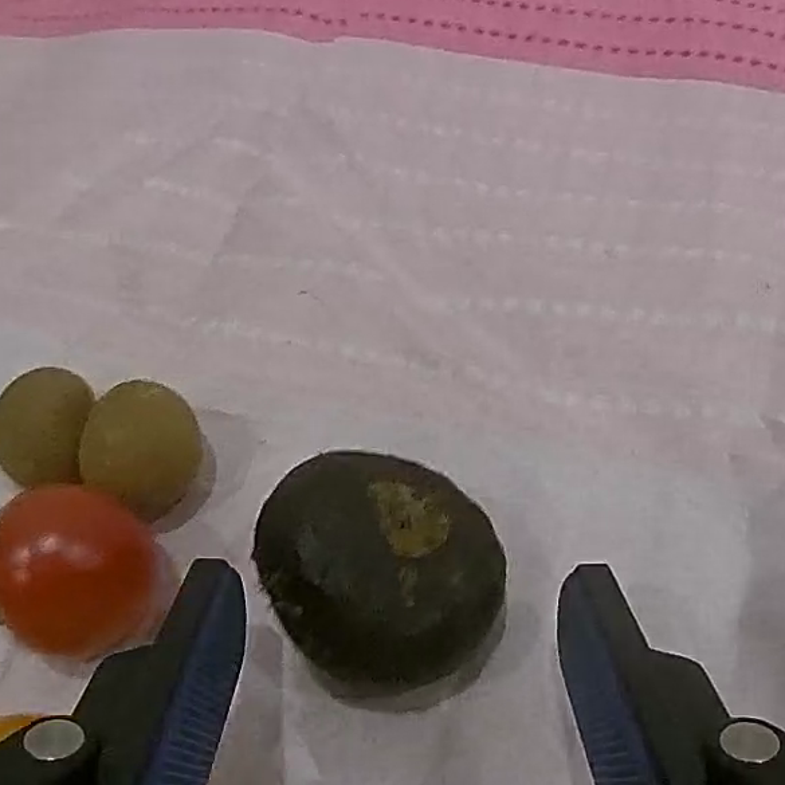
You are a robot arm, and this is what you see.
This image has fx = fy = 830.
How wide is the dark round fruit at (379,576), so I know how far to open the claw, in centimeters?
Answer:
4.0
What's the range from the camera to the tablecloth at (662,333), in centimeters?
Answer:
16.8
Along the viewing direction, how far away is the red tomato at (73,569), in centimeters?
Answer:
12.5
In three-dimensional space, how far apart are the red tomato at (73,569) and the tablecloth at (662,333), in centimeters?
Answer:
12.4
